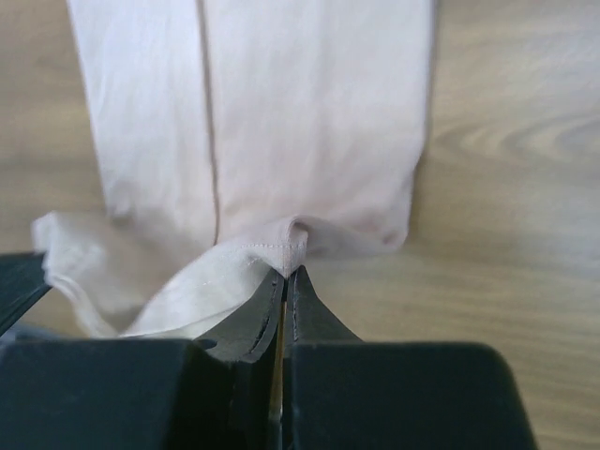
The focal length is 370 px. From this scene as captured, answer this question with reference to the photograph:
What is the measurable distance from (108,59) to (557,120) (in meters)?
0.268

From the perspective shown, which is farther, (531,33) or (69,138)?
(69,138)

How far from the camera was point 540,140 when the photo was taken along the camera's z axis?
16.4 cm

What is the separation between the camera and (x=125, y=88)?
0.821ft

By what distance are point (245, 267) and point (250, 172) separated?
87 mm

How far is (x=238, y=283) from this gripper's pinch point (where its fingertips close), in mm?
30

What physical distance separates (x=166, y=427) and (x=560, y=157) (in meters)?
0.189

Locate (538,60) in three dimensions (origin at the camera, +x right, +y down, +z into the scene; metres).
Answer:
(0.101, -0.072, 0.157)

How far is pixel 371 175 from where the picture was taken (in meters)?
0.198

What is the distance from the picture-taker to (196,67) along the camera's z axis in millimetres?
224

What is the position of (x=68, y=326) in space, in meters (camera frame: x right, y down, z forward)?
(-0.224, 0.095, 0.353)

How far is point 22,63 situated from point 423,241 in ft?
1.065

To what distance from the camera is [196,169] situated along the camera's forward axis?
0.243 metres

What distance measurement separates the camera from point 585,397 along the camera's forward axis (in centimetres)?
18.4

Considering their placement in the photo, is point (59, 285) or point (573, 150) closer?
point (573, 150)

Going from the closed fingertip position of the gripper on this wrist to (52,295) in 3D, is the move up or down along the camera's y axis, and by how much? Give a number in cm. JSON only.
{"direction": "down", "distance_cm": 4.6}

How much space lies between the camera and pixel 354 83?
19.0 centimetres

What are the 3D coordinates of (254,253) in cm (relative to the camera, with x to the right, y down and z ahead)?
(-1.9, 1.0, 14.8)

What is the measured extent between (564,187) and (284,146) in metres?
0.140

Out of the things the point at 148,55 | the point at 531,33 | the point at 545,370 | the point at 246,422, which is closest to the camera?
the point at 246,422

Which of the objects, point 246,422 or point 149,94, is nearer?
point 246,422

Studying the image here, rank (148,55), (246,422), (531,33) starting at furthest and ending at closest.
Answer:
(148,55), (531,33), (246,422)

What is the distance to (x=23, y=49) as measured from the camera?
11.01 inches

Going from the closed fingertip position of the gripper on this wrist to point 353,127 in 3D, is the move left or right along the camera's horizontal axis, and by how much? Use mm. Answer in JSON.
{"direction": "right", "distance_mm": 33}

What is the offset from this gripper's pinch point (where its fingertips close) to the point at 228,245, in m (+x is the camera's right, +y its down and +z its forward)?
(-0.027, -0.012, 0.011)

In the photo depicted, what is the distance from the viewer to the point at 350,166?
20.2 centimetres

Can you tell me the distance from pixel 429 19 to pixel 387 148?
0.201 ft
